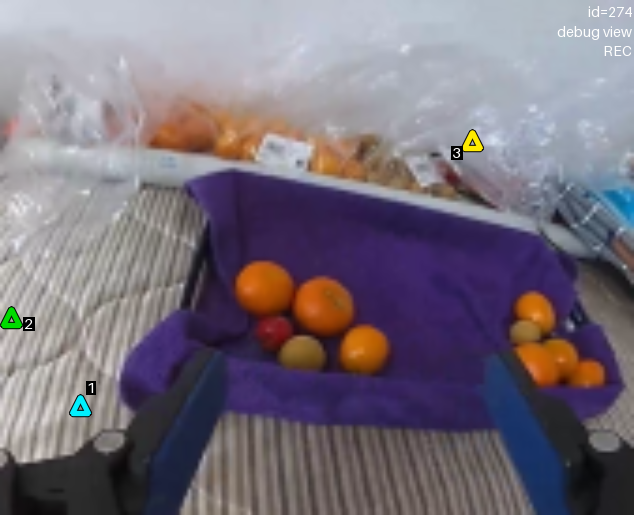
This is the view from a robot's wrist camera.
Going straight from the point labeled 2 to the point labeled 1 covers 9 centimeters.
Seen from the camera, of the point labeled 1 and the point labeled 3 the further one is the point labeled 3.
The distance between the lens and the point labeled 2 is 25 centimeters.
